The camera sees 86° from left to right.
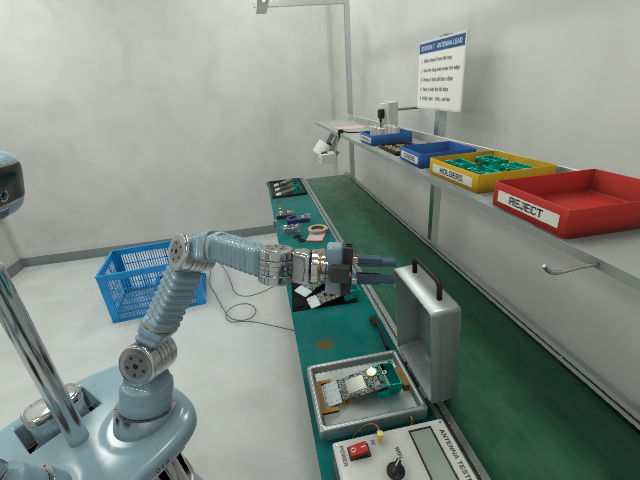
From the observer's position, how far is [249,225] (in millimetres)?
3491

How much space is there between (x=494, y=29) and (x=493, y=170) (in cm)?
58.8

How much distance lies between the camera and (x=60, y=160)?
2.955 meters

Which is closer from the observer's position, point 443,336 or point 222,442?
point 443,336

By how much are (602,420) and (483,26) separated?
3.610 ft

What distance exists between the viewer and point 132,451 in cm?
89.9

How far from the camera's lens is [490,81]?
1.086 meters

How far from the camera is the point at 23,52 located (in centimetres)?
262.4

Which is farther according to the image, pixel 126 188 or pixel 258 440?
pixel 126 188

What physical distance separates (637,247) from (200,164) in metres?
3.197

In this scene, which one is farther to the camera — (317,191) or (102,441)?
(317,191)

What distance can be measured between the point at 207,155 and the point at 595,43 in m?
2.929

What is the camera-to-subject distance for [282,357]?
1.910 m

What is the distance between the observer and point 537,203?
525 millimetres

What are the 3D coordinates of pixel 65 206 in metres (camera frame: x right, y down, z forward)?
(-2.295, -0.302, 3.106)

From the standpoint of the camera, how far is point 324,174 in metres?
3.426

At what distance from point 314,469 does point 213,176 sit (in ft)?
8.546

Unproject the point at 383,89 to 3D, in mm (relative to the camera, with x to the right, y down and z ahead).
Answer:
(363, -860, 1969)

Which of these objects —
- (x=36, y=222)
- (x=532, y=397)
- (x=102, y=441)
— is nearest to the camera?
(x=532, y=397)

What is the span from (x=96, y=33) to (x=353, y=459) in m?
3.377

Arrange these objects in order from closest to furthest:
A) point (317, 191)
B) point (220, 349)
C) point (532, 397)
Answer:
point (532, 397), point (220, 349), point (317, 191)

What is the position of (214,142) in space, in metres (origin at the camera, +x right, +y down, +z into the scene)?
(-0.957, -0.884, 3.123)

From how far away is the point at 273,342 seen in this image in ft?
6.655
